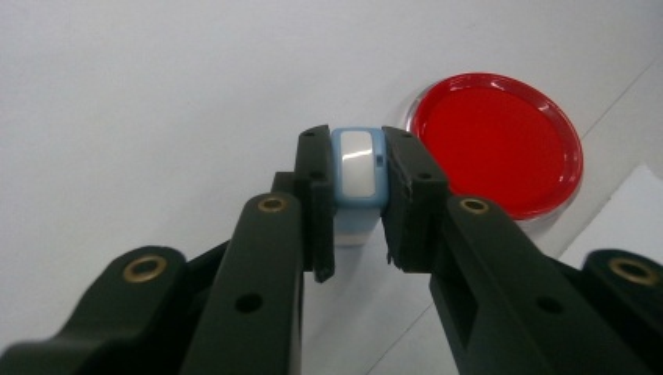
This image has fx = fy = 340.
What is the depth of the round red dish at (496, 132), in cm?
14.4
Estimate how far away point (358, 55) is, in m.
0.186
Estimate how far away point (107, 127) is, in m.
0.162
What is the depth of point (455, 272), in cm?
7.8
